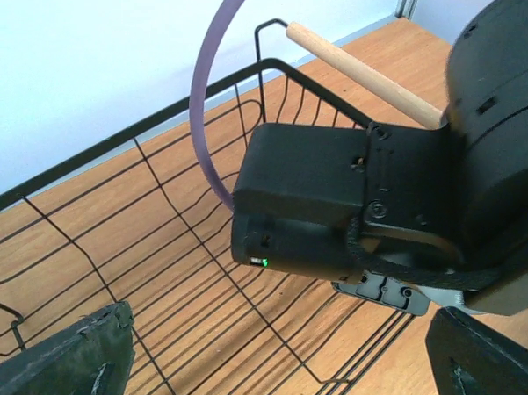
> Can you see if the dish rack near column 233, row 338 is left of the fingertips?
Yes
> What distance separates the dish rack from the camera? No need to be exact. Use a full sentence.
The depth of the dish rack is 39 centimetres.
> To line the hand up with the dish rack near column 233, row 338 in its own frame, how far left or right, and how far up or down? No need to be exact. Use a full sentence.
It's 5 centimetres left and 23 centimetres down in the gripper's frame.
